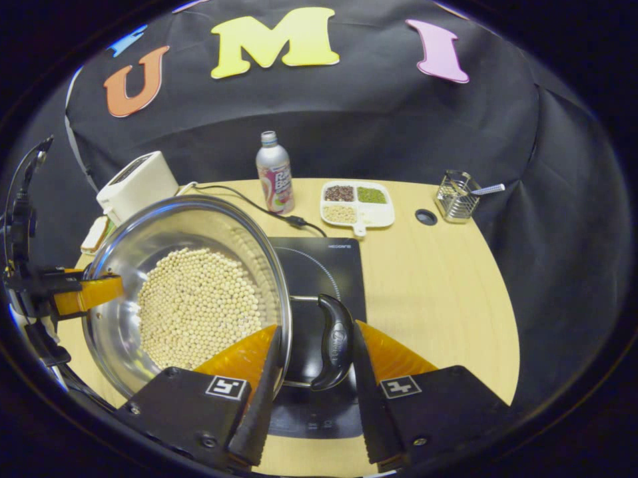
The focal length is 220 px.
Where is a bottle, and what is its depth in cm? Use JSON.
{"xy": [275, 173], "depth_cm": 37.4}
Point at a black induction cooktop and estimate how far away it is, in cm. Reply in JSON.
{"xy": [321, 265], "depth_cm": 31.2}
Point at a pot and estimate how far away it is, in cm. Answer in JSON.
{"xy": [150, 238], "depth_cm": 20.8}
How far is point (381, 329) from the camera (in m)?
0.28
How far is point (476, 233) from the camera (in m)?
0.39
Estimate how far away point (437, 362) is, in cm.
22.7
